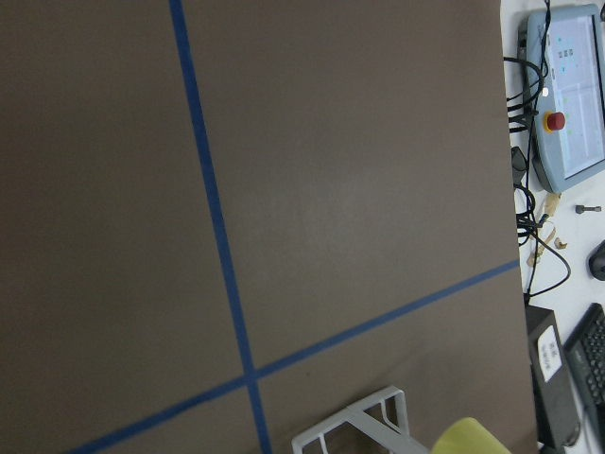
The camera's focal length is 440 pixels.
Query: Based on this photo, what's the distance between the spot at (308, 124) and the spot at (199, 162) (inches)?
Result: 4.3 inches
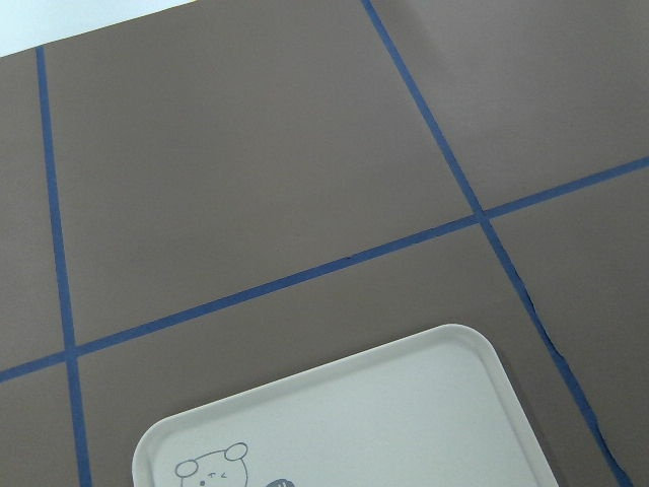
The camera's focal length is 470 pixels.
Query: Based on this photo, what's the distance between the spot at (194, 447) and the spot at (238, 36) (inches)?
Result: 17.9 inches
